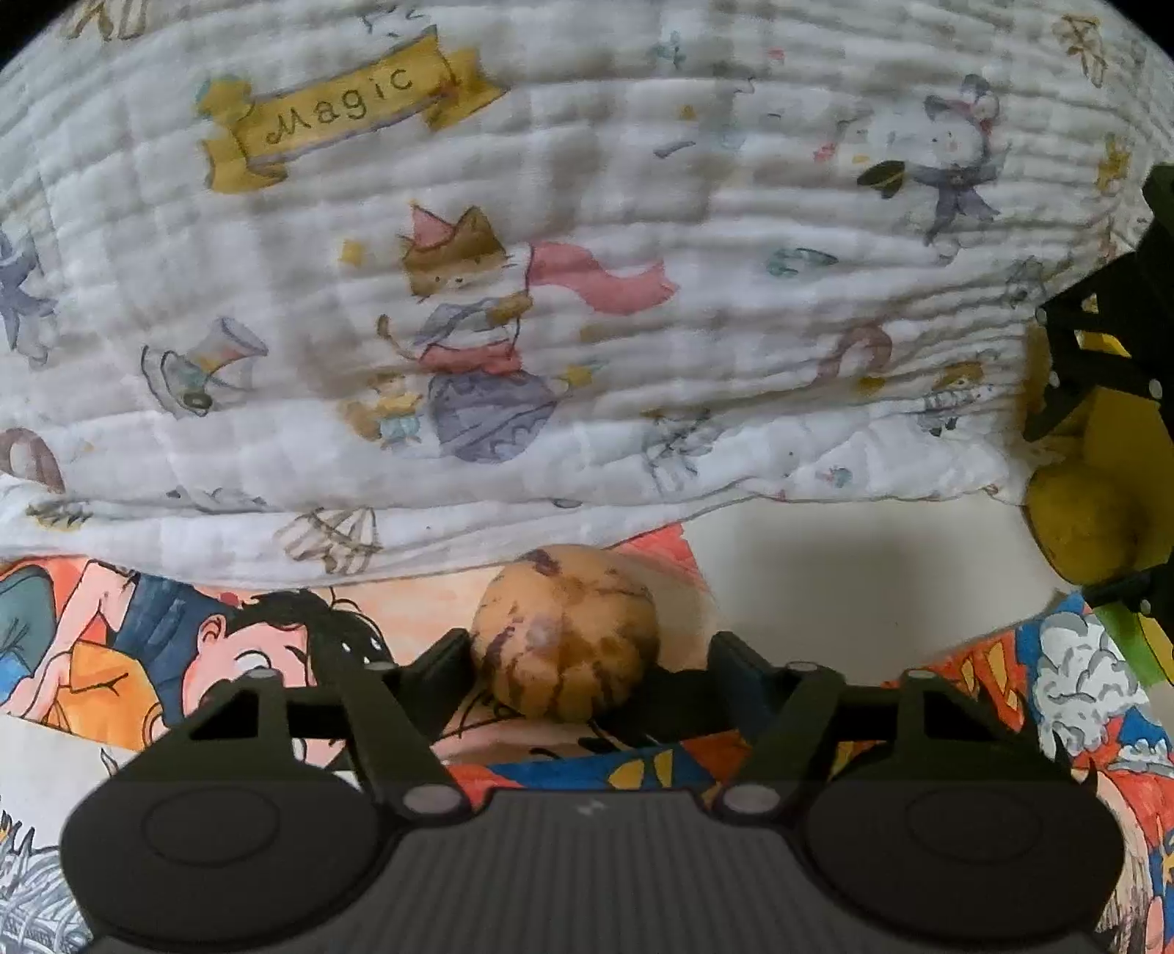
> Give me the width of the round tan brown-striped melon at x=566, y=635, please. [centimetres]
4.9 centimetres
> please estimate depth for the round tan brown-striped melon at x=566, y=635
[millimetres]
128 millimetres
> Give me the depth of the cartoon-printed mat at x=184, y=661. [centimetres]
14.2 centimetres
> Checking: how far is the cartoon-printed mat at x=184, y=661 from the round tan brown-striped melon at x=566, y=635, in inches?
5.4 inches
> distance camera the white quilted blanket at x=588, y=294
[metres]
0.139 metres
